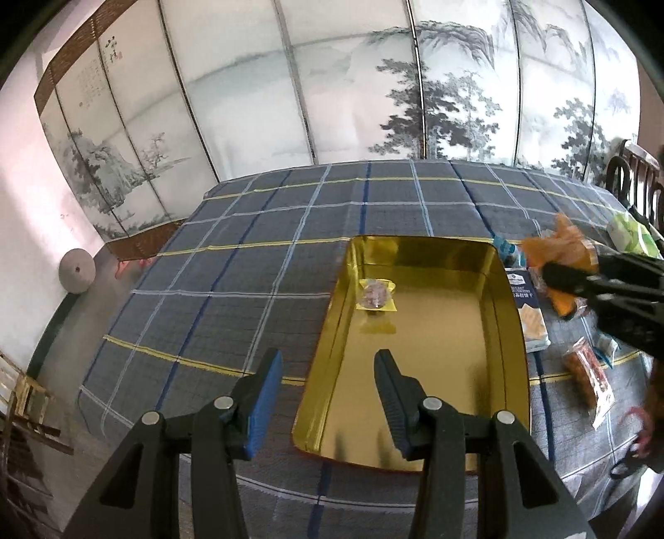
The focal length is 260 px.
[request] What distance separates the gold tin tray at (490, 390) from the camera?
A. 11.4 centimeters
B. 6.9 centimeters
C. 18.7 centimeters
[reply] C.
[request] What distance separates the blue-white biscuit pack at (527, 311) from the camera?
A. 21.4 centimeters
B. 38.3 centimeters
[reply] A.
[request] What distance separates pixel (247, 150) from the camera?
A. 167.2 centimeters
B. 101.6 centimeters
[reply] B.
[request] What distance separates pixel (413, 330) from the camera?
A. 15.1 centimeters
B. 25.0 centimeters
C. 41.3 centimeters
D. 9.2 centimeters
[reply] B.
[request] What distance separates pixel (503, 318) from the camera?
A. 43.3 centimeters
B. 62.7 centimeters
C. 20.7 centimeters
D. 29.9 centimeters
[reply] C.
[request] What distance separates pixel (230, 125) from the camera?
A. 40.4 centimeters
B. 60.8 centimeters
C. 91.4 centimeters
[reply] C.
